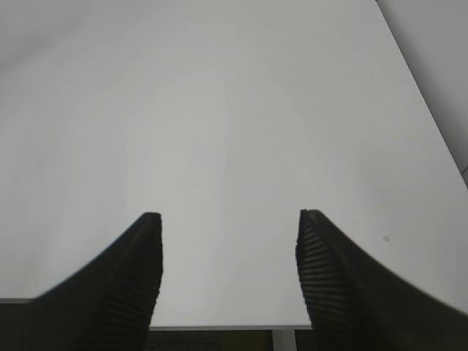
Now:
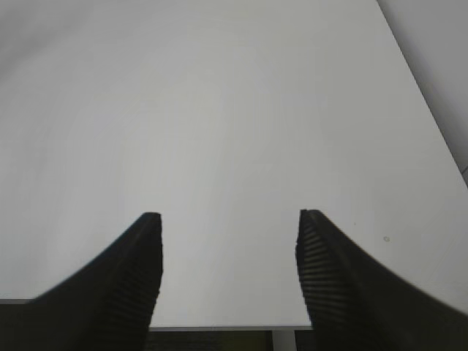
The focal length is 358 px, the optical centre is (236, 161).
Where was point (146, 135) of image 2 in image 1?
[146, 136]
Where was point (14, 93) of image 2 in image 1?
[14, 93]
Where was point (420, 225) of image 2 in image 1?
[420, 225]
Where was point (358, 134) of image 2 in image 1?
[358, 135]
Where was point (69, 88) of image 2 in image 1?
[69, 88]
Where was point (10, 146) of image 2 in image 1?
[11, 146]
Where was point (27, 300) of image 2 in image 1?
[27, 300]
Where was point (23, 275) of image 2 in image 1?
[23, 275]
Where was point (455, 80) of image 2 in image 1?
[454, 80]
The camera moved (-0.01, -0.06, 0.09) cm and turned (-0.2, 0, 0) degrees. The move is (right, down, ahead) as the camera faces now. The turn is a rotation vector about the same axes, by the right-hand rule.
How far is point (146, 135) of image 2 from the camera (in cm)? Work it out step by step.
In image 1: (146, 136)
Lens distortion: small
Corrected for the turn = (146, 136) rotated by (0.2, 0, 0) degrees = (146, 135)
Parallax in x = 146 − 146 = 0 px, too small to triangulate
Estimated depth ≈ 39.1 cm
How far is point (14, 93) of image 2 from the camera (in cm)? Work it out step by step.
In image 1: (14, 93)
Lens distortion: small
Corrected for the turn = (14, 93) rotated by (0.2, 0, 0) degrees = (14, 92)
Parallax in y = 92 − 93 = -1 px, too small to triangulate
Estimated depth ≈ 42.3 cm
